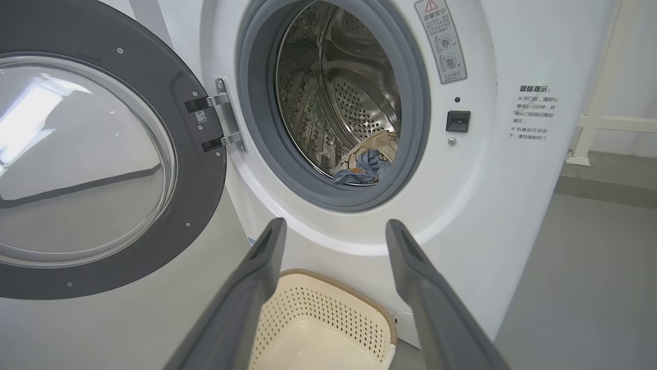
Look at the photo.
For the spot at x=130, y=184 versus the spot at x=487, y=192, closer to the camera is the spot at x=487, y=192.
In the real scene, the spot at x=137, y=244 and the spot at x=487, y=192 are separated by 54 centimeters, point to point.
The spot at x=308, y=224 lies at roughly 49 centimeters from the camera.
